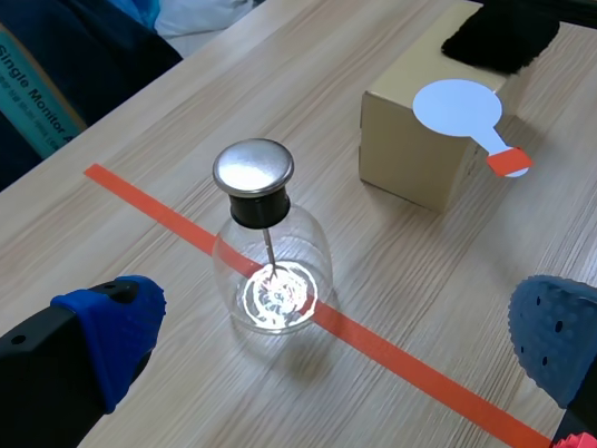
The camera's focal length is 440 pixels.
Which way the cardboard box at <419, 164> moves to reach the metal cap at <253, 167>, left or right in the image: left.
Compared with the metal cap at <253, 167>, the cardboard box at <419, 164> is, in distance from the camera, farther.
